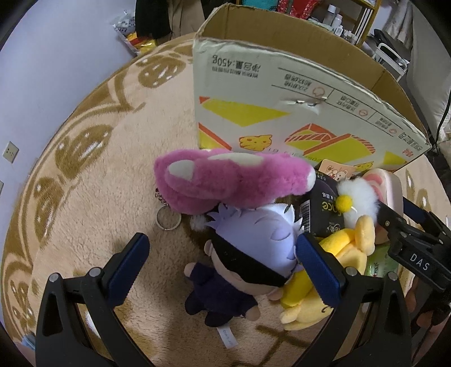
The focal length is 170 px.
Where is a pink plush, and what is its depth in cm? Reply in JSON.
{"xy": [193, 180], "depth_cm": 9.9}
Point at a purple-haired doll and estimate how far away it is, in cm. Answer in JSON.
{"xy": [251, 246], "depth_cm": 10.3}
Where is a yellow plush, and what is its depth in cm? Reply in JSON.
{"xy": [351, 246], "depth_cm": 8.5}
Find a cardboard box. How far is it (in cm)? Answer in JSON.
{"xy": [278, 83], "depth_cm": 8.1}
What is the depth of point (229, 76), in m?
0.082
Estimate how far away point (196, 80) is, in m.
0.088
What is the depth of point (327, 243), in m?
0.093
